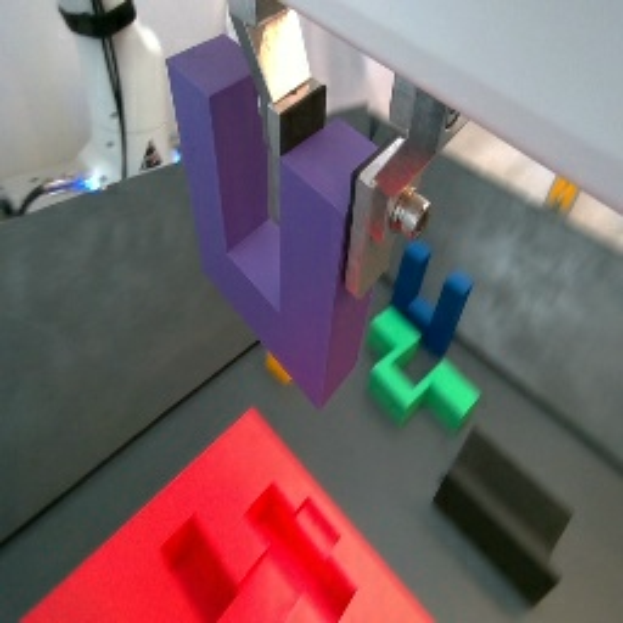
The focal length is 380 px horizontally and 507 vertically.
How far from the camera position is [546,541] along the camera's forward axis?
1.371 feet

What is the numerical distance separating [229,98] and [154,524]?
0.919ft

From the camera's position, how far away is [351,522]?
0.409m

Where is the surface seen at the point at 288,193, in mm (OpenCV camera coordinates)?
(-6, -32, 136)

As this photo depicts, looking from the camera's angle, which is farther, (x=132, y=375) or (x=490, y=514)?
(x=132, y=375)

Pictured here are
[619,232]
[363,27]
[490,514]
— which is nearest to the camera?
[363,27]

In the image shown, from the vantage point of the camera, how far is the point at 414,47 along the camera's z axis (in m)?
0.072

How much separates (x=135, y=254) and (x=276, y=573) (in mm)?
300

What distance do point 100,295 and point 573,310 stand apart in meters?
0.635

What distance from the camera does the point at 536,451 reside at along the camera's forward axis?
0.505 metres

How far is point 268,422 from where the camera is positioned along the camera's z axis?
470mm

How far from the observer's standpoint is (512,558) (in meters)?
0.383

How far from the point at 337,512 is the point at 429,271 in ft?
1.318

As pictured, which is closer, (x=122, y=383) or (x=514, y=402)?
(x=122, y=383)

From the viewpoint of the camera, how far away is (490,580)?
1.291 ft

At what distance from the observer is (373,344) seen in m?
0.573

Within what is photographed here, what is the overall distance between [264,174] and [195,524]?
0.254m

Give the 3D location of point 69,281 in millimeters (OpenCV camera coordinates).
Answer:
(-245, -26, 394)

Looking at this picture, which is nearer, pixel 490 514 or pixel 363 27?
pixel 363 27

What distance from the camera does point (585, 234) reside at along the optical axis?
568mm

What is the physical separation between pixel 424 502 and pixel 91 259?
1.388 feet

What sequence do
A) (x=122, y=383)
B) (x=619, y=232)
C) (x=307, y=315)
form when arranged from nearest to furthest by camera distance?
(x=307, y=315) → (x=122, y=383) → (x=619, y=232)

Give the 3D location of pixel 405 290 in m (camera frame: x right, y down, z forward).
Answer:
(0.155, -0.027, 0.586)
